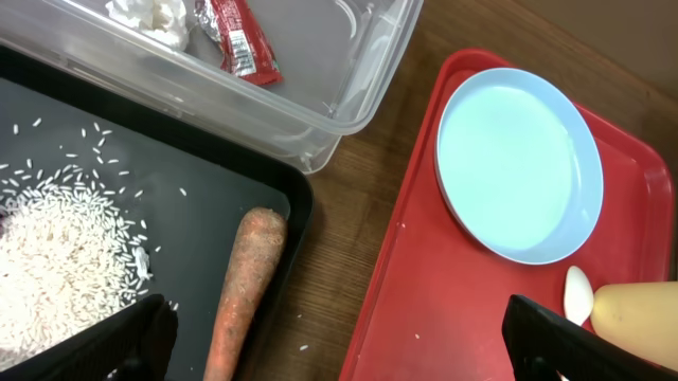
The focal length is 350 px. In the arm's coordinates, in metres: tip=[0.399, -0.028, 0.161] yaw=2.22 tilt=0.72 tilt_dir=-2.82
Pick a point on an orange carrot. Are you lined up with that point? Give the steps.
Orange carrot: at (246, 286)
Going straight down, the gripper lands at: (276, 284)
Gap right in the image: about -0.021 m
Gap up in the image: about 0.000 m
Image right, in the arm's axes = (cos(yaw), sin(yaw)) = (cos(2.22), sin(2.22)) = (-0.605, 0.797)
Image up, in the arm's axes = (-sin(yaw), cos(yaw)) = (-0.797, -0.605)
Move = gap right * image right + gap up * image up = -0.021 * (-0.605, 0.797) + 0.000 * (-0.797, -0.605) = (0.013, -0.017) m
Goal = tip + move = (0.399, -0.028) + (0.013, -0.017) = (0.412, -0.045) m
Length of the move = sqrt(0.013^2 + (-0.017)^2) = 0.021 m
Lined up (within 0.02 m)? 0.021 >= 0.02, so no
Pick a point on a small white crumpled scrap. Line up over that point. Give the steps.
Small white crumpled scrap: at (149, 16)
Going straight down, the gripper lands at: (276, 284)
Gap right in the image: about -0.102 m
Gap up in the image: about 0.189 m
Image right, in the arm's axes = (cos(yaw), sin(yaw)) = (cos(2.22), sin(2.22)) = (-0.605, 0.797)
Image up, in the arm's axes = (-sin(yaw), cos(yaw)) = (-0.797, -0.605)
Move = gap right * image right + gap up * image up = -0.102 * (-0.605, 0.797) + 0.189 * (-0.797, -0.605) = (-0.089, -0.196) m
Goal = tip + move = (0.399, -0.028) + (-0.089, -0.196) = (0.310, -0.224) m
Length of the move = sqrt((-0.089)^2 + (-0.196)^2) = 0.215 m
Lined up to begin with (within 0.02 m)? 0.215 >= 0.02, so no
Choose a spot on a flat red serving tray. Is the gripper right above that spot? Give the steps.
Flat red serving tray: at (424, 308)
Going straight down, the gripper lands at: (276, 284)
Gap right in the image: about 0.123 m
Gap up in the image: about -0.020 m
Image right, in the arm's axes = (cos(yaw), sin(yaw)) = (cos(2.22), sin(2.22)) = (-0.605, 0.797)
Image up, in the arm's axes = (-sin(yaw), cos(yaw)) = (-0.797, -0.605)
Move = gap right * image right + gap up * image up = 0.123 * (-0.605, 0.797) + (-0.020) * (-0.797, -0.605) = (-0.058, 0.110) m
Goal = tip + move = (0.399, -0.028) + (-0.058, 0.110) = (0.341, 0.082) m
Length of the move = sqrt((-0.058)^2 + 0.110^2) = 0.124 m
Lined up (within 0.02 m)? 0.124 >= 0.02, so no
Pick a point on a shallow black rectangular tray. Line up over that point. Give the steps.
Shallow black rectangular tray: at (192, 180)
Going straight down, the gripper lands at: (276, 284)
Gap right in the image: about -0.065 m
Gap up in the image: about 0.075 m
Image right, in the arm's axes = (cos(yaw), sin(yaw)) = (cos(2.22), sin(2.22)) = (-0.605, 0.797)
Image up, in the arm's axes = (-sin(yaw), cos(yaw)) = (-0.797, -0.605)
Move = gap right * image right + gap up * image up = -0.065 * (-0.605, 0.797) + 0.075 * (-0.797, -0.605) = (-0.020, -0.097) m
Goal = tip + move = (0.399, -0.028) + (-0.020, -0.097) = (0.379, -0.125) m
Length of the move = sqrt((-0.020)^2 + (-0.097)^2) = 0.099 m
Lined up to begin with (within 0.02 m)? 0.099 >= 0.02, so no
